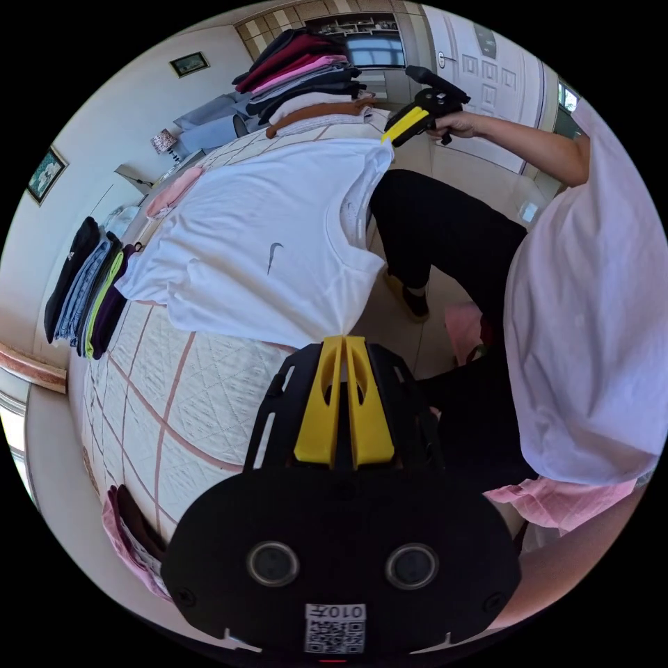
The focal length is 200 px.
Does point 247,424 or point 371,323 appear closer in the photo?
point 247,424

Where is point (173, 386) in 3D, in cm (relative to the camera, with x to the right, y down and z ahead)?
(-24.5, 7.0, 22.6)

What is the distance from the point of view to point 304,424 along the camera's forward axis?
0.071 metres

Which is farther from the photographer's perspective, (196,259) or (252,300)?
(196,259)

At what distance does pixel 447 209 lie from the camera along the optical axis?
282 mm

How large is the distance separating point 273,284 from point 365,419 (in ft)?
0.752

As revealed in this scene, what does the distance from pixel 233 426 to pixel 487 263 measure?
1.565 ft

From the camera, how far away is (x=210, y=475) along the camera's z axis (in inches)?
7.57

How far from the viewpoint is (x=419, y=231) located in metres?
0.343

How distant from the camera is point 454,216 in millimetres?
280

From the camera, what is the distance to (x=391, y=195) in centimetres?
33.6

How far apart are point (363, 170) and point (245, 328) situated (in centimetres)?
40.4

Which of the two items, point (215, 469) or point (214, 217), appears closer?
point (215, 469)

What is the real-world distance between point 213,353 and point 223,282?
105mm

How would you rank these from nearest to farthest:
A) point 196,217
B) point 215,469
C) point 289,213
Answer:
point 215,469 < point 289,213 < point 196,217

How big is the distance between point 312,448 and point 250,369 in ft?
0.655

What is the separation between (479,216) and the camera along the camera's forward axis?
10.11 inches

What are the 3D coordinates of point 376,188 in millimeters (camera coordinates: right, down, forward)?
(88, -335, 353)

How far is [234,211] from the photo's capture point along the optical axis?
12.18 inches

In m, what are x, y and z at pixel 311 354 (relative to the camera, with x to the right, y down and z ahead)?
(-0.014, 0.008, 0.106)

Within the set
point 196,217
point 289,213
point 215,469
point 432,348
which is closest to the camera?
point 215,469

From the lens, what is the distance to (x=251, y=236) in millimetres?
270

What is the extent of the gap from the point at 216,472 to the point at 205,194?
0.675 meters
